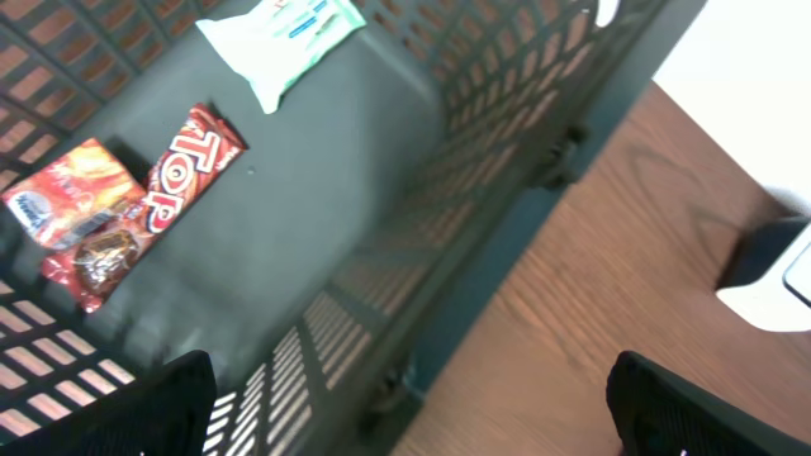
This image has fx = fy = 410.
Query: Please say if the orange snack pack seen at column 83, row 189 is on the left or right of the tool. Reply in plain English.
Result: Left, no doubt.
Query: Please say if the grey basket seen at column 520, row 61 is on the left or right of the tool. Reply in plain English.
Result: Right, no doubt.
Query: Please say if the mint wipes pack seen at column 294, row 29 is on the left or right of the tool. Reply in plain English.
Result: Left, no doubt.
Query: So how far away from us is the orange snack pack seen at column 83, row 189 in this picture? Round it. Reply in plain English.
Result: The depth is 10 inches.
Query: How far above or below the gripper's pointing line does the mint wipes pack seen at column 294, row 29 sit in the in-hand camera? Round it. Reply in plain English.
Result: Nudge it 3 inches up.
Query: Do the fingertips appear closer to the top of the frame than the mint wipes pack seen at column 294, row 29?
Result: No.
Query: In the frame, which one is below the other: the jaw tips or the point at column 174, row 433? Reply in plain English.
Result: The point at column 174, row 433 appears below the jaw tips in the frame.
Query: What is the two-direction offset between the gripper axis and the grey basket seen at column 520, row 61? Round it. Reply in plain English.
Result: The gripper should go 3 inches right and 2 inches up.
